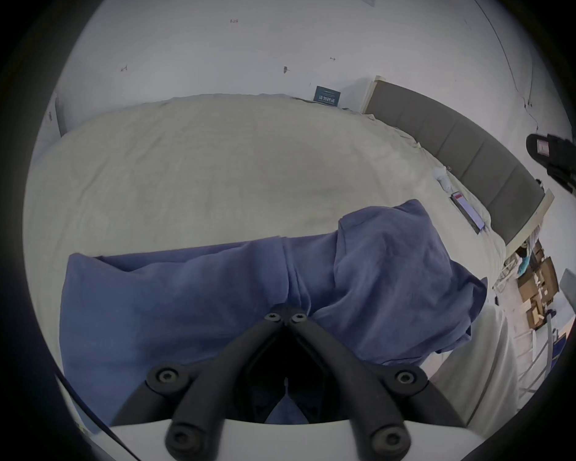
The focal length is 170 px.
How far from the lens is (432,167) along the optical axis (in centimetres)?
50.1

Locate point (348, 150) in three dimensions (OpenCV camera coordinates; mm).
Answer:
(142, -186, 362)

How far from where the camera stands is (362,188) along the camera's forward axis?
0.893 feet

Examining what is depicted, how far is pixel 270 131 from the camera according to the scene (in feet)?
1.09

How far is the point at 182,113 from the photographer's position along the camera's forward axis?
0.35 metres

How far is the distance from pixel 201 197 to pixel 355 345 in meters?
0.21

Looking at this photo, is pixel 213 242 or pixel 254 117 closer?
pixel 213 242

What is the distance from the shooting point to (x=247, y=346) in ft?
0.21

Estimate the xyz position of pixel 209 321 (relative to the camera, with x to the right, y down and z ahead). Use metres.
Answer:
(-0.054, 0.063, 0.102)

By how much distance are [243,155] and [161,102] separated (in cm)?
69.1

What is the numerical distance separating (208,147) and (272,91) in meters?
0.90

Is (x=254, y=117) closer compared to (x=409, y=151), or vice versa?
(x=254, y=117)

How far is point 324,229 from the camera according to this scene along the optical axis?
19.4cm

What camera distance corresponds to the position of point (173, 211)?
0.523 ft

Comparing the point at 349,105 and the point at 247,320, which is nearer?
the point at 247,320

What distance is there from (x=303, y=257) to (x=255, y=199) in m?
0.09

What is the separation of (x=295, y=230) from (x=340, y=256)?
5.9cm

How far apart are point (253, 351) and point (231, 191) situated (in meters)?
0.17

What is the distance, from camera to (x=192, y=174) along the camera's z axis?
200mm

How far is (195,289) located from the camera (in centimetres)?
10.9

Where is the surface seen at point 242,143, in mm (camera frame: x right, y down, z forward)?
(-79, -151, 273)

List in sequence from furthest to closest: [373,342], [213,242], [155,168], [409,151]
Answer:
[409,151] > [155,168] > [213,242] > [373,342]

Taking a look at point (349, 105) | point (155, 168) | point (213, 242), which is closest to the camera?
point (213, 242)
